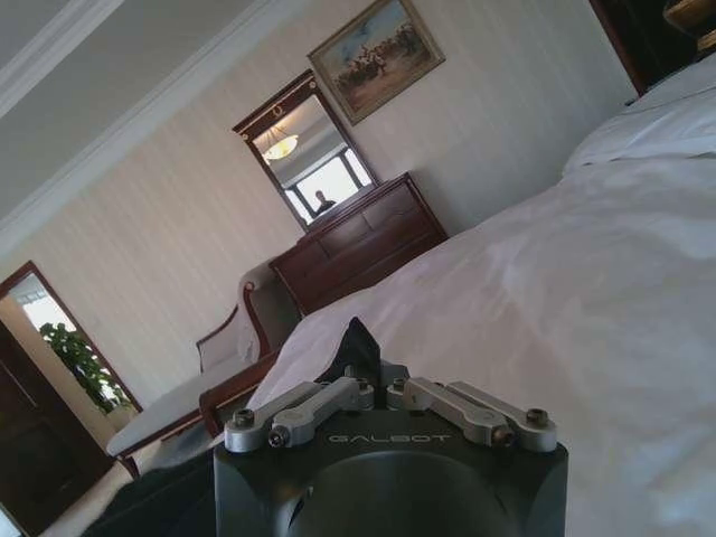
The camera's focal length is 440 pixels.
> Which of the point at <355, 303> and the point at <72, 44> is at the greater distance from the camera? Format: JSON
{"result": "point at <72, 44>"}
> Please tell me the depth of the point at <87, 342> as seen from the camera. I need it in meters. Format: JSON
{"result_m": 4.07}
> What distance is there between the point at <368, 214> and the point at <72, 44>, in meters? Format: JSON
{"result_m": 1.97}
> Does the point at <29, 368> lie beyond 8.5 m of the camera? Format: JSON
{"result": false}
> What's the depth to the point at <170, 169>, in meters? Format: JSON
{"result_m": 3.57}
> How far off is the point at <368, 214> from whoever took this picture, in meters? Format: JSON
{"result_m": 2.93}
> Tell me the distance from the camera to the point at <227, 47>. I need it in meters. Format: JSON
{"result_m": 3.26}
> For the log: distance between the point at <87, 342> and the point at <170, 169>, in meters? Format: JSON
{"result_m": 1.87}
